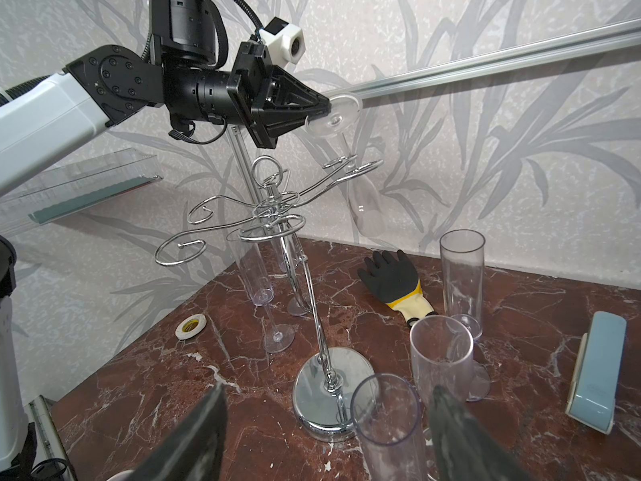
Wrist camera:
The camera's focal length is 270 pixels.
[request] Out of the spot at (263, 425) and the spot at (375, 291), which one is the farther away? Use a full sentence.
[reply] Out of the spot at (263, 425) and the spot at (375, 291), the one further from the camera is the spot at (375, 291).
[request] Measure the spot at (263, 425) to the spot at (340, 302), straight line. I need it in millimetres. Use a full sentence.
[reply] The 3D distance between the spot at (263, 425) and the spot at (340, 302) comes to 276 millimeters.
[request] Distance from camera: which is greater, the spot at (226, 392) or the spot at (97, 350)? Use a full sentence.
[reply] Between the spot at (226, 392) and the spot at (97, 350), the greater distance from the camera belongs to the spot at (97, 350).
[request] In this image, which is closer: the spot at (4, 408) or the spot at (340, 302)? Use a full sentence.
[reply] Looking at the spot at (4, 408) and the spot at (340, 302), the camera sits closer to the spot at (4, 408).
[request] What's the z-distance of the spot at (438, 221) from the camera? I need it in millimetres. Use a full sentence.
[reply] The spot at (438, 221) sits 675 millimeters from the camera.
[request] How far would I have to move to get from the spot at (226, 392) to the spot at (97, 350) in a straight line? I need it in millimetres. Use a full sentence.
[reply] The straight-line distance between the spot at (226, 392) and the spot at (97, 350) is 440 millimeters.
